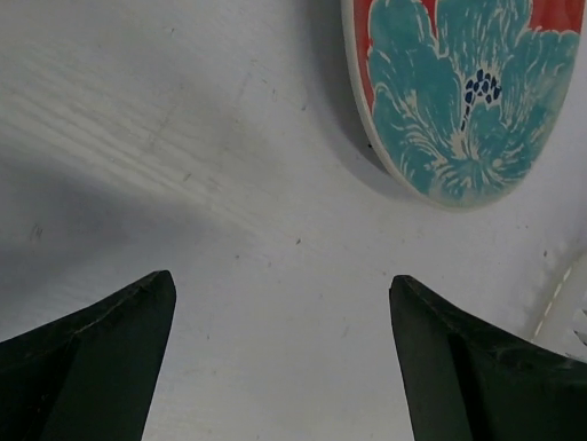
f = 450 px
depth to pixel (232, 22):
0.174m.
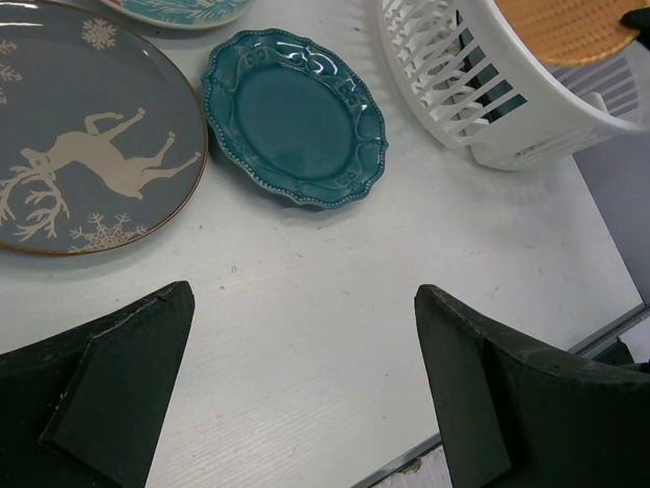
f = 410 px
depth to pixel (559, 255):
0.588m.
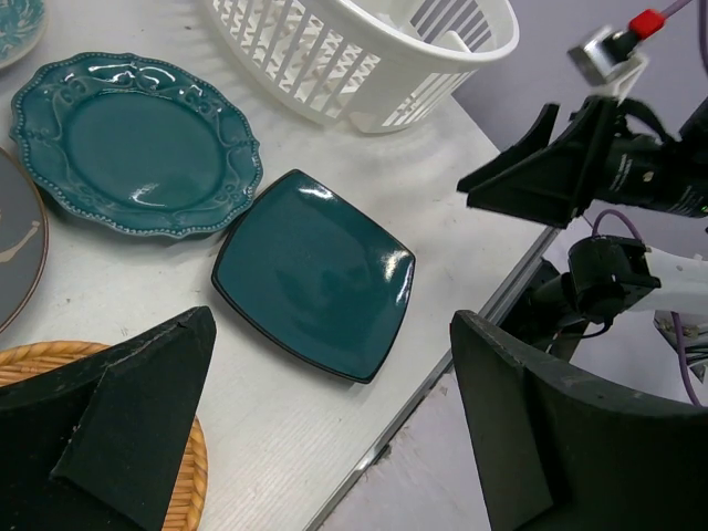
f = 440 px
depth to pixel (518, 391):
0.090m.
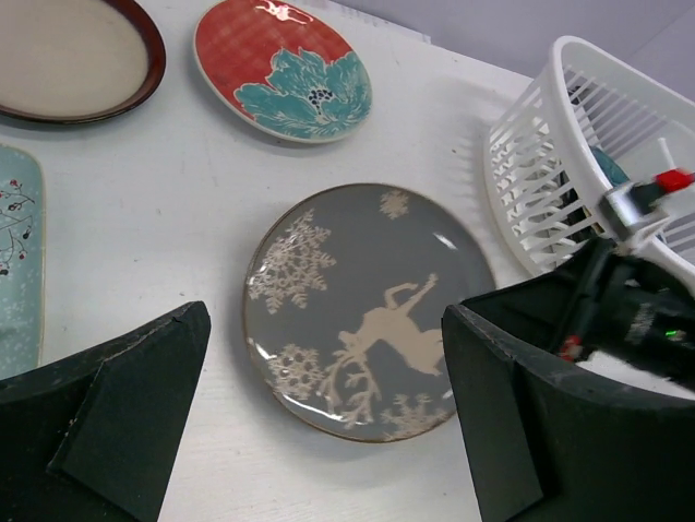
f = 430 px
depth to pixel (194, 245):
0.384m.
